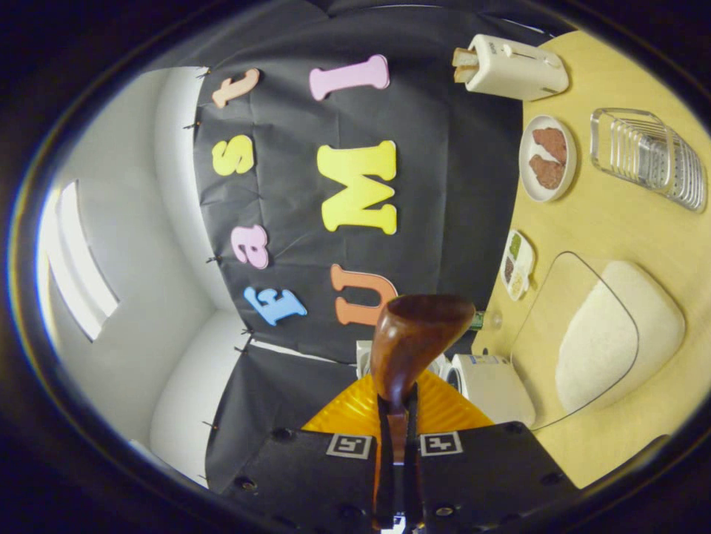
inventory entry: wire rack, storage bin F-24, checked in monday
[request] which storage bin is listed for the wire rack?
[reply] bin F-24
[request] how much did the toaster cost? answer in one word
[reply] unknown
[request] Give me the range from the camera to the plate at 546,157.
[reply] 314 mm
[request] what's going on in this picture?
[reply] a gripper is holding a brown wooden object near a table with a toaster, a wire rack and some dishes, with colorful letters on a black backdrop behind.
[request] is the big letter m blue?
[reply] no, it's yellow
